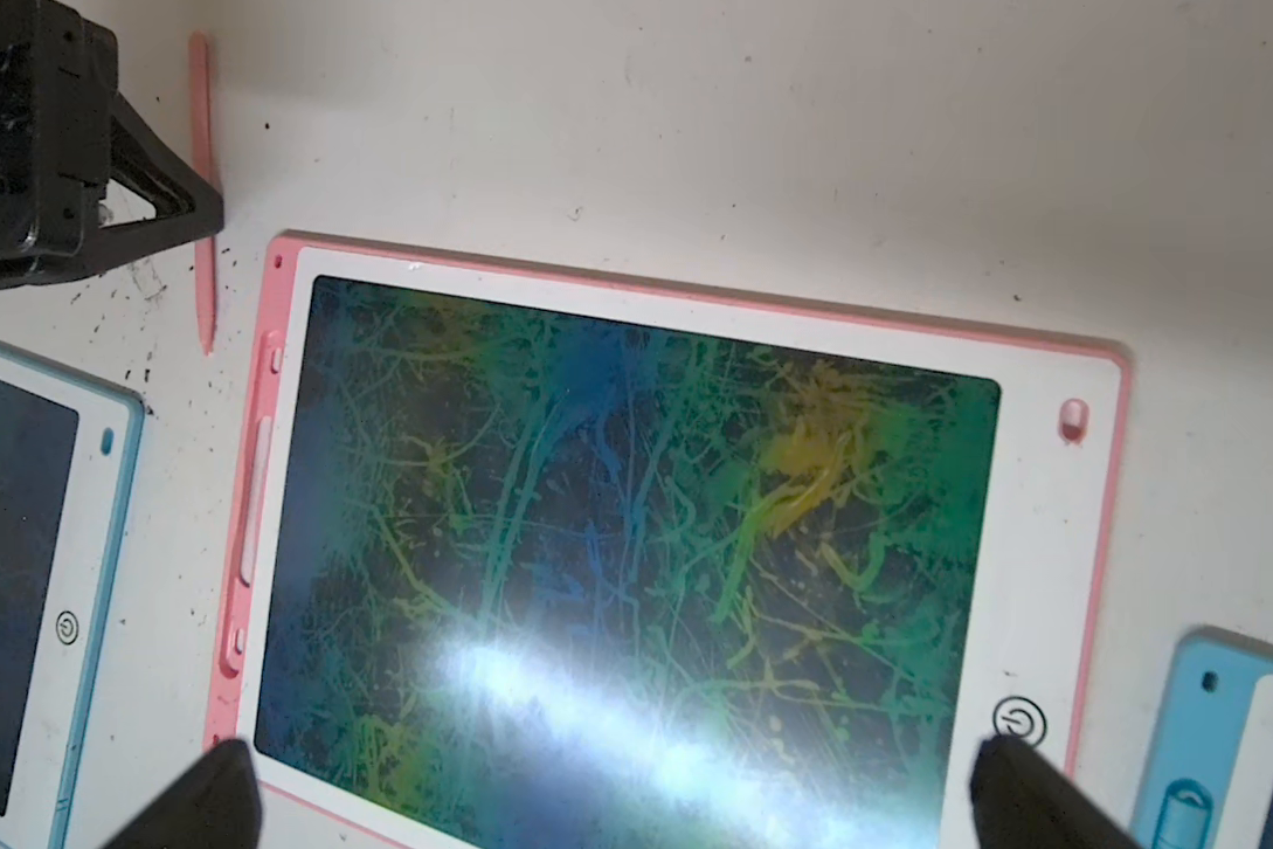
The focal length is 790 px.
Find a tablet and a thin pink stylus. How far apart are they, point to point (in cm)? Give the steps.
Tablet: at (670, 557), depth ≈ 24.1 cm
Thin pink stylus: at (202, 50), depth ≈ 31.1 cm
Gap across the image ≈ 24.6 cm
Depth gap = 31.1 - 24.1 = 7.0 cm
Total distance = √(gap across the image² + depth gap²) = √(24.6² + 7.0²) = 25.6 cm
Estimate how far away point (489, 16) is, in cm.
27.2
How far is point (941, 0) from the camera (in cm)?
22.4
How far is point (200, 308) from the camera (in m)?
0.307
